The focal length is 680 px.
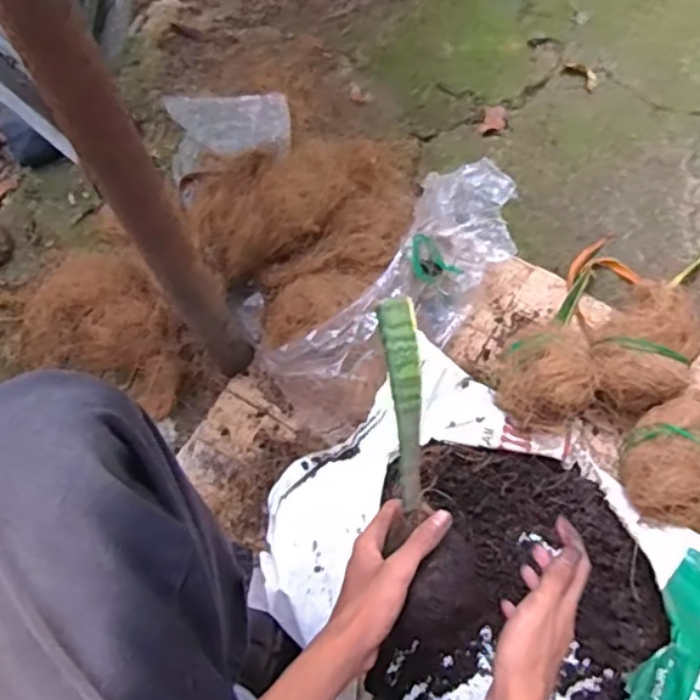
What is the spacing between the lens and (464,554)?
0.54 m

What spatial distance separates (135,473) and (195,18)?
3.406 ft

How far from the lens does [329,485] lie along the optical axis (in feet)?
2.37

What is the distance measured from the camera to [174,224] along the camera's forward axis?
0.59 meters

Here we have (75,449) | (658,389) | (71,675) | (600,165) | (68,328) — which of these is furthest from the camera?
(600,165)

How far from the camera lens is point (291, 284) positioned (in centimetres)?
82.9

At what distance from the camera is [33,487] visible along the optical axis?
1.062 feet

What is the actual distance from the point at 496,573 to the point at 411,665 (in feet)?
0.42

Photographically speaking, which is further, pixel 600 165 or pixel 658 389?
pixel 600 165

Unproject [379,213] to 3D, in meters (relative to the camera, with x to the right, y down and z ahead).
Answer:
(0.038, -0.175, 0.874)

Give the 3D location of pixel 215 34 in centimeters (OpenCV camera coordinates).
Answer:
(-22.7, -53.3, 115.7)

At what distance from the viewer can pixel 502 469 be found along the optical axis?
0.75m

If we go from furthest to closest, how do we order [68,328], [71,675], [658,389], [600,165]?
[600,165] → [68,328] → [658,389] → [71,675]

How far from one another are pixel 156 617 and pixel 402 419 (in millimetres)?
258

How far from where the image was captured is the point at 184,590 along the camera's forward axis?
0.40 metres

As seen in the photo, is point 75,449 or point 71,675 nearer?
point 75,449

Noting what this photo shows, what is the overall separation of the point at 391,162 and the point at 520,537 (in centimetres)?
55.9

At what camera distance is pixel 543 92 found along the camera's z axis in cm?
109.9

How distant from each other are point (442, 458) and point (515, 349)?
164mm

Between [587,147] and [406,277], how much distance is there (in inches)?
16.97

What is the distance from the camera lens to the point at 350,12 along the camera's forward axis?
1.19 meters

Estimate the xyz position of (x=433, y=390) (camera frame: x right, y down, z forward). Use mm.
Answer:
(95, 46, 780)

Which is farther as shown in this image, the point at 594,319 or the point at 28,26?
the point at 594,319
